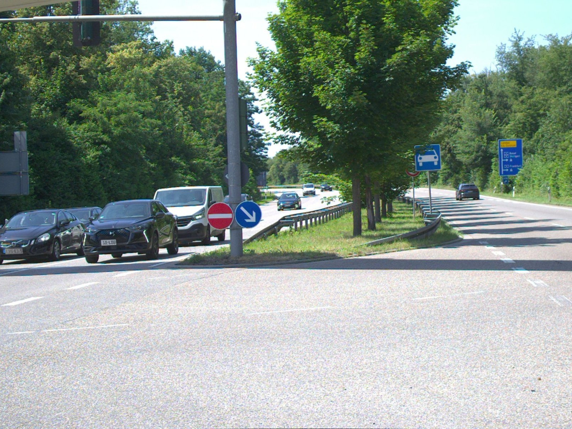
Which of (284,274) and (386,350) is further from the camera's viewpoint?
(284,274)

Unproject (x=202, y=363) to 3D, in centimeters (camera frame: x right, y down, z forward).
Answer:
(-75, 134, 1106)

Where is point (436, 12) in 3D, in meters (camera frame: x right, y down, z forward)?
(4.20, -5.59, 34.06)

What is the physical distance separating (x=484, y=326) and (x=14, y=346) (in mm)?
5154

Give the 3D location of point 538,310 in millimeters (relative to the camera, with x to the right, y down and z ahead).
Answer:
(3169, 1197, 15318)

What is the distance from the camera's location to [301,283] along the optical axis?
2048 centimetres

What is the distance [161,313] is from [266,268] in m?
8.98

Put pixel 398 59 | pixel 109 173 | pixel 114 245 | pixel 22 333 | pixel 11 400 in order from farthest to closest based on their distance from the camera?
pixel 109 173
pixel 398 59
pixel 114 245
pixel 22 333
pixel 11 400

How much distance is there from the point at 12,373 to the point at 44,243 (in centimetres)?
2265

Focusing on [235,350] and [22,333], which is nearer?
[235,350]

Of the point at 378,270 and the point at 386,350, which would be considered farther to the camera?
the point at 378,270

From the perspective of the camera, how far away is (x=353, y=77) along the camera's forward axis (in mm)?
32354

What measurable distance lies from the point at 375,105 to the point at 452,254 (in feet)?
18.9

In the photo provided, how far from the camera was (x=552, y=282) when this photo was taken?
19.6 metres

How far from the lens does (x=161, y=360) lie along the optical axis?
11272 mm

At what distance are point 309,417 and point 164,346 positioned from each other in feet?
13.6

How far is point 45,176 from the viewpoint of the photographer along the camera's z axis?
6848cm

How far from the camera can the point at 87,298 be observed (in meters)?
18.2

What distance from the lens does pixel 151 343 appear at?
1256cm

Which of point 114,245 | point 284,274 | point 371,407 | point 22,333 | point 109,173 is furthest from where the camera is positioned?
point 109,173

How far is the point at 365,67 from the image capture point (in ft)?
107

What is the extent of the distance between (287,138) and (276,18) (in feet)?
10.7

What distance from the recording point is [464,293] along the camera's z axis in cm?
1785
